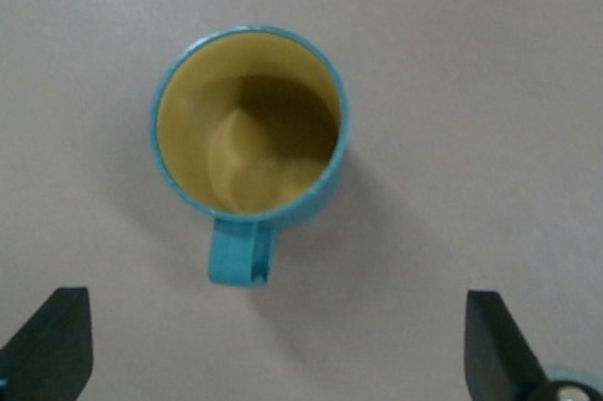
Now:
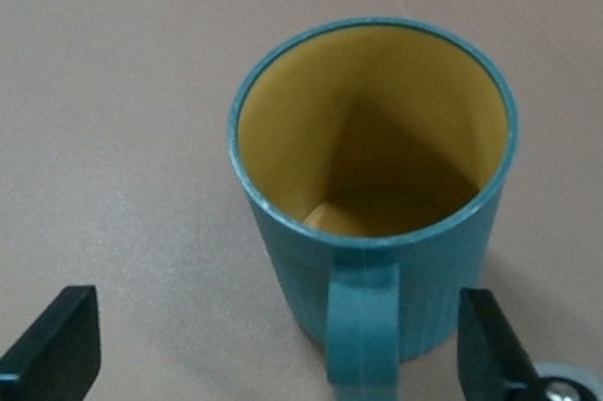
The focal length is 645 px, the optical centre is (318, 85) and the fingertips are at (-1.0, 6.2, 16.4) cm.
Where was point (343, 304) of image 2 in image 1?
[220, 247]
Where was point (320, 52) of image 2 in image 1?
[219, 45]
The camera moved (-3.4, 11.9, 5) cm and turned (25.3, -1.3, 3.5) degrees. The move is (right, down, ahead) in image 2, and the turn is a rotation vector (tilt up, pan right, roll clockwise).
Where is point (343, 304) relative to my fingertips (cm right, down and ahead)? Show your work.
In image 1: (220, 247)
Lens distortion: small
Corrected for the turn = (220, 247) rotated by (-25.3, 1.3, -3.5) degrees = (235, 621)
Disparity in y = 621 - 304 = 317 px
Pixels from centre = 621 - 85 = 536 px
Depth = (focal length * move down - pixels from centre * move ahead) / disparity = (645 * 11.9 - 536 * 5) / 317 = (7675.5 - 2680) / 317 = 4995.5 / 317 = 15.8 cm
Right of the camera = (x - centre x) * depth / focal length = (343 - 318) * 15.8 / 645 = 0.6 cm
Down from the camera = (y - centre y) * depth / focal length = (304 - 85) * 15.8 / 645 = 5.4 cm
From the fingertips = (right, down, depth) - fingertips = (0.6, 5.4, 15.8) - (-1.0, 6.2, 16.4) = (1.6, -0.8, -0.6) cm
Is that point where the fingertips would close? yes
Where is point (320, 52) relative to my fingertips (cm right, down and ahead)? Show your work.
In image 1: (219, 45)
Lens distortion: small
Corrected for the turn = (219, 45) rotated by (-25.3, 1.3, -3.5) degrees = (234, 348)
Disparity in y = 348 - 52 = 296 px
Pixels from centre = 348 - 85 = 263 px
Depth = (focal length * move down - pixels from centre * move ahead) / disparity = (645 * 11.9 - 263 * 5) / 296 = (7675.5 - 1315) / 296 = 6360.5 / 296 = 21.5 cm
Right of the camera = (x - centre x) * depth / focal length = (320 - 318) * 21.5 / 645 = 0.1 cm
Down from the camera = (y - centre y) * depth / focal length = (52 - 85) * 21.5 / 645 = -1.1 cm
From the fingertips = (right, down, depth) - fingertips = (0.1, -1.1, 21.5) - (-1.0, 6.2, 16.4) = (1.1, -7.3, 5.1) cm
Is that point where the fingertips would close? no
